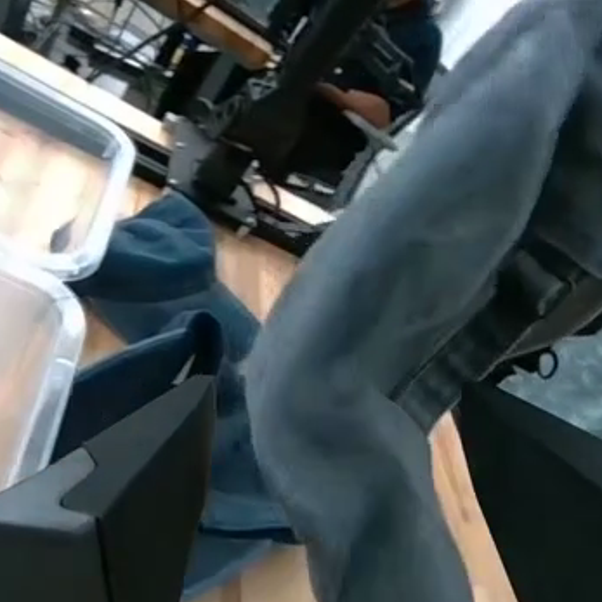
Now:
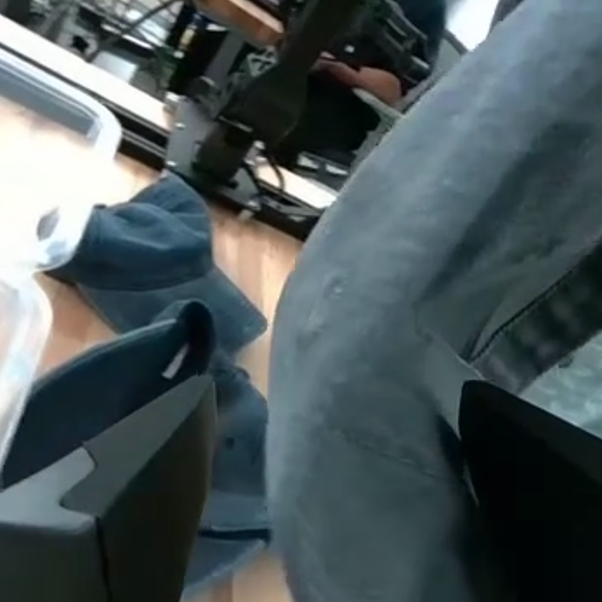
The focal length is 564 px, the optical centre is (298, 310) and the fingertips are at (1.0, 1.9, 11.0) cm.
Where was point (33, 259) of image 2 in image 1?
[64, 268]
